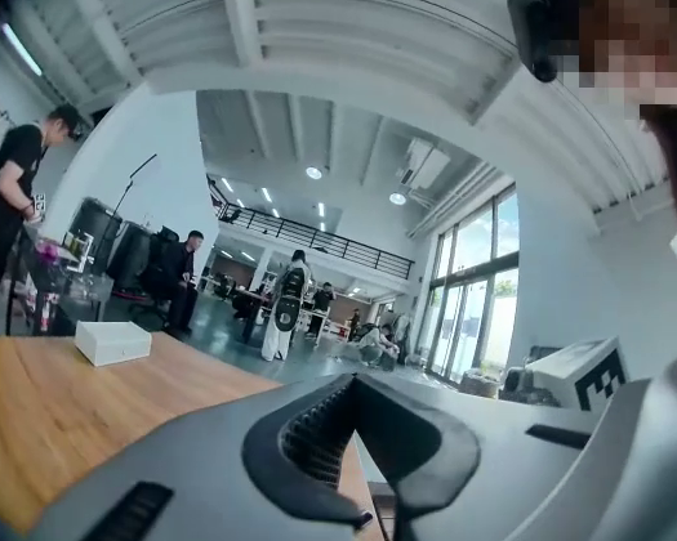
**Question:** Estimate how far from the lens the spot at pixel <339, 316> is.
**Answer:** 7.116m.

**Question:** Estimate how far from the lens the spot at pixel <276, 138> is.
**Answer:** 6.286m.

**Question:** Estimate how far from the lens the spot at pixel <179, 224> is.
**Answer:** 3.405m.

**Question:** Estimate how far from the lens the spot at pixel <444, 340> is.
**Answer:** 4.415m.

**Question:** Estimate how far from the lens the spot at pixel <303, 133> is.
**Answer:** 5.917m.

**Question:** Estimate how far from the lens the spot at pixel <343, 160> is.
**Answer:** 6.503m.

